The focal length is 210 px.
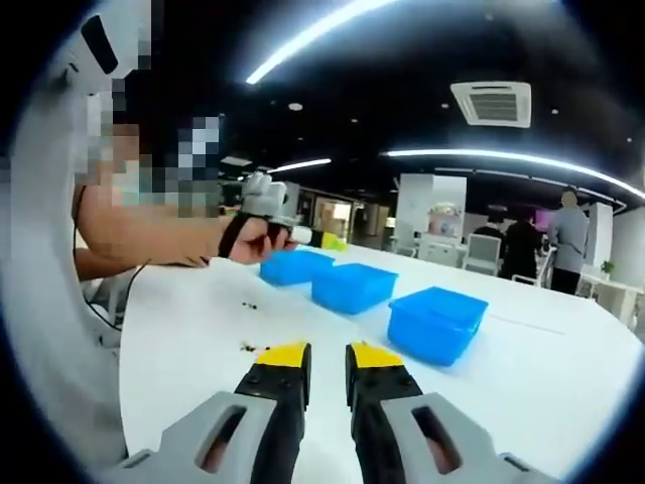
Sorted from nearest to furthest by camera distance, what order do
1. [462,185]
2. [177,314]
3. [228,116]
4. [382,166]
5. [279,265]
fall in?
[177,314], [279,265], [228,116], [462,185], [382,166]

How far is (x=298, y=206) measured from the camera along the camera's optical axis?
16.072 feet

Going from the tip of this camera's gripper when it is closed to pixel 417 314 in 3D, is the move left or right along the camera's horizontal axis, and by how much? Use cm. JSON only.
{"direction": "right", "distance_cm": 10.1}

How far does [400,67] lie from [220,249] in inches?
95.11

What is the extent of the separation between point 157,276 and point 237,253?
0.787 feet

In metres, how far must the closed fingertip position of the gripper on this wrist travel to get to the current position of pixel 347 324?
0.195

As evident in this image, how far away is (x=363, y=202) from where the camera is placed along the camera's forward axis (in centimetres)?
469.8

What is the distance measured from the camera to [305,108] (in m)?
2.800

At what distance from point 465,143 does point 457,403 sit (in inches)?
150.24

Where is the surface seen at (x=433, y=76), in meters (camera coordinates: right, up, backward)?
(1.117, 1.764, -1.505)

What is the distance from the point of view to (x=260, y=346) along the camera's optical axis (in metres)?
0.222

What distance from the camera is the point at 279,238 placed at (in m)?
0.318

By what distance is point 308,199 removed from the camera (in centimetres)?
487.0

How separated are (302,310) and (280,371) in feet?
0.886

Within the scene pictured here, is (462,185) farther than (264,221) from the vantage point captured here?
Yes

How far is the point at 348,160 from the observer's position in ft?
15.337

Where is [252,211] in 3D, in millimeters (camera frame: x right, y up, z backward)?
(-119, 51, -318)

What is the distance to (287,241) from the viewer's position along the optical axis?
12.78 inches

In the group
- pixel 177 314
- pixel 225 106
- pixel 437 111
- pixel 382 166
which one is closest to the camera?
pixel 177 314

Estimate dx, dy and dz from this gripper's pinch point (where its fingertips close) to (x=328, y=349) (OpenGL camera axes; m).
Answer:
(-0.011, -0.074, -0.109)

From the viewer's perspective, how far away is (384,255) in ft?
3.533

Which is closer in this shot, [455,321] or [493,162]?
[455,321]

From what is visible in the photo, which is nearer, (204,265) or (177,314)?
(177,314)

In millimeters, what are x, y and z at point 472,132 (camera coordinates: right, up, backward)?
(2150, 1653, -2307)

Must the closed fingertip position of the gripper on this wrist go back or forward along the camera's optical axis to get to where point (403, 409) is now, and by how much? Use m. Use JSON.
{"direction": "back", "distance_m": 0.078}

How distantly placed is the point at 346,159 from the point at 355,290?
478.7cm

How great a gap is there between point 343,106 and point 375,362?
3.274 meters
